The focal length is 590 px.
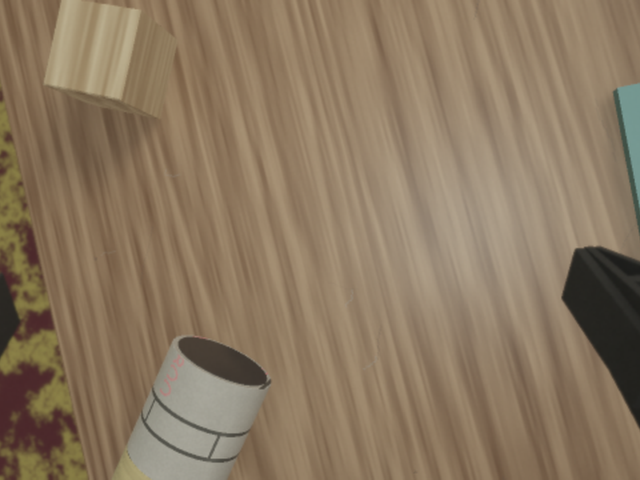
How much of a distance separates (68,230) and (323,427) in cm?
11.3

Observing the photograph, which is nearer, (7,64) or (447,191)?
(447,191)

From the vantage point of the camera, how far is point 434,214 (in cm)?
18.5

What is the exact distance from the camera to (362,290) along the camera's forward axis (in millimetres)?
189

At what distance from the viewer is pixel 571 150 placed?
0.179m

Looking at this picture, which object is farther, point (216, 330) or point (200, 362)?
point (216, 330)

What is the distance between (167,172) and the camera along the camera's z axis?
20.1cm

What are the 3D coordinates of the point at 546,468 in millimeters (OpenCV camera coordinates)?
(67, 68, 179)

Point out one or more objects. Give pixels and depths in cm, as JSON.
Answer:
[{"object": "battery", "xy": [195, 414], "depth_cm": 16.4}, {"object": "block", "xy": [111, 58], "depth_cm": 17.5}]

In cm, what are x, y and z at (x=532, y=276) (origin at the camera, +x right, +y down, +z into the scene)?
(6.3, 1.1, 18.0)

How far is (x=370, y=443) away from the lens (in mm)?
188

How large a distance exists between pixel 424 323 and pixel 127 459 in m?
0.099

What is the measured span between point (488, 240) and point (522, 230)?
0.40 inches

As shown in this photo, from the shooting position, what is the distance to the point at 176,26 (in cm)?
20.1

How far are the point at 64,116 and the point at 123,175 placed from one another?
0.105ft

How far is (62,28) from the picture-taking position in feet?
0.585

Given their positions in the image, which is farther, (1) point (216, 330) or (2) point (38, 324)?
(2) point (38, 324)

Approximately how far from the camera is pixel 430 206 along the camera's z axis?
186 mm
